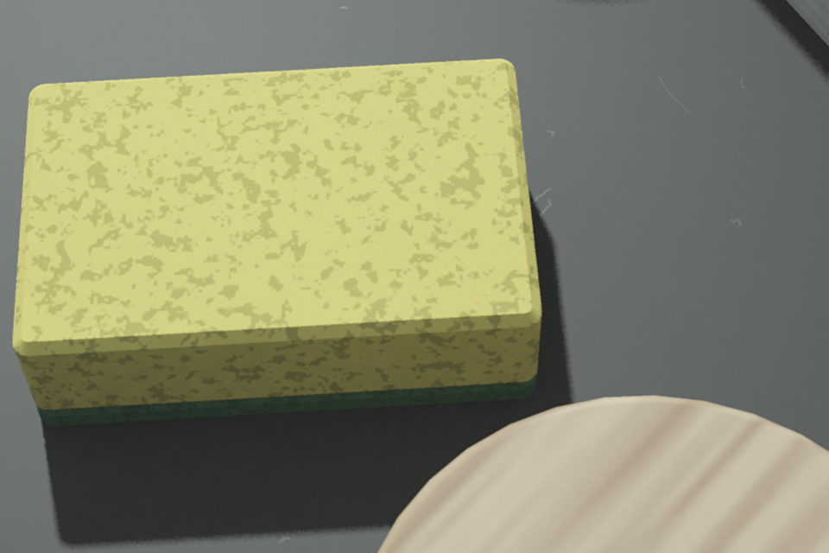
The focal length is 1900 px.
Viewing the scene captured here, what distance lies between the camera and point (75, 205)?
1.266ft

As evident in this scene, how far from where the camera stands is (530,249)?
0.379 metres

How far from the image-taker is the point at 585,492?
259 millimetres

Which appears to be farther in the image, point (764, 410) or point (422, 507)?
point (764, 410)

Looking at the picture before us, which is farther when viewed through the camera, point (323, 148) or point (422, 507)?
point (323, 148)

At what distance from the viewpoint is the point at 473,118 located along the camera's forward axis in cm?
39.6

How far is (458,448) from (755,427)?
0.434 ft

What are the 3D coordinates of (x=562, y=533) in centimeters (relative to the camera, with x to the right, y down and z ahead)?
(2.0, 3.5, 25.6)

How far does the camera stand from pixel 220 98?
0.400 metres

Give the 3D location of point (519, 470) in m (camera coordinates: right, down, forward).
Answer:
(0.014, 0.027, 0.261)

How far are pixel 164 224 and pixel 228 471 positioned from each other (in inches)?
2.05

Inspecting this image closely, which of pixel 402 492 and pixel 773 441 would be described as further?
pixel 402 492

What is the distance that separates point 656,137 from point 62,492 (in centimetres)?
15.4

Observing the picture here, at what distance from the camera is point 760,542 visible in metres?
0.255

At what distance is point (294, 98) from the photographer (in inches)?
15.74

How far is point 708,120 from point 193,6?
126 millimetres

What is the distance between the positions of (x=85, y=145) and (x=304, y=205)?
48mm

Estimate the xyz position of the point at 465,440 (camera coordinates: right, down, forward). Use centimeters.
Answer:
(1.0, 3.4, 39.1)

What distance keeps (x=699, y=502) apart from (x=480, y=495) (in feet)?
0.098

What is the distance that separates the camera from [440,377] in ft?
1.264

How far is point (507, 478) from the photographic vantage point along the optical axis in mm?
261
